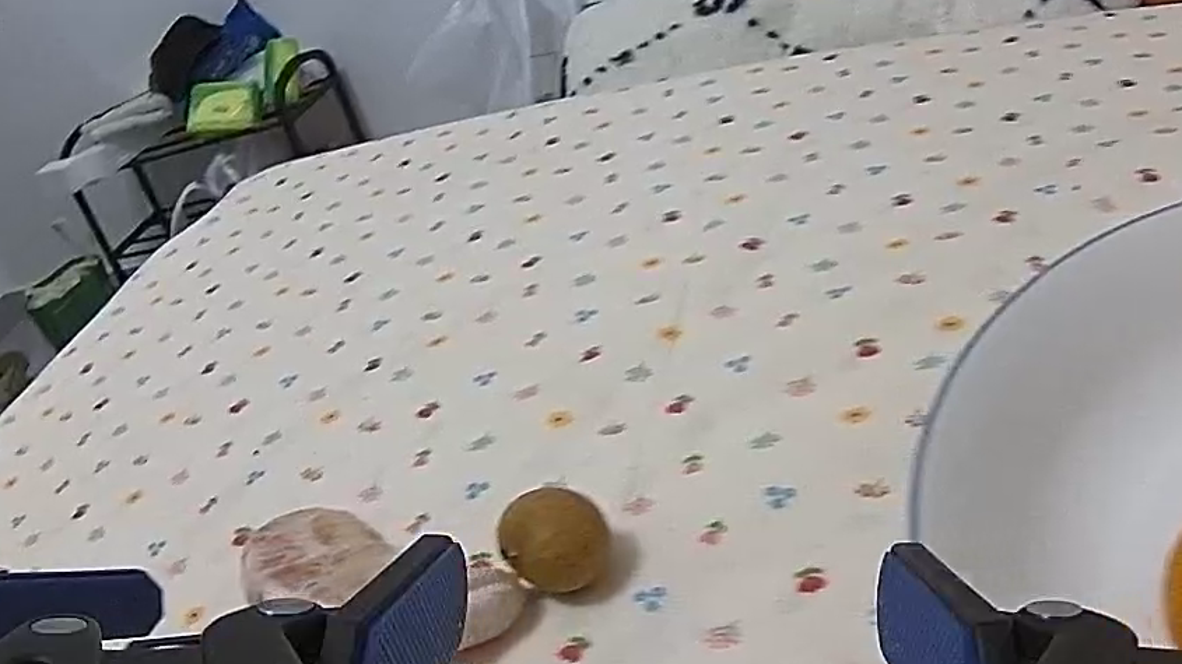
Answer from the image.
which direction does the white plate at (1168,361) need to be dragged to reach the brown-green fruit at (554,537), right or left?
=> left
Does the brown-green fruit at (554,537) have a width above 70 millimeters? Write 1 for yes and 0 for no.
=> 0
In the image, to move the white plate at (1168,361) to the brown-green fruit at (554,537), is the direction down or up?
=> down
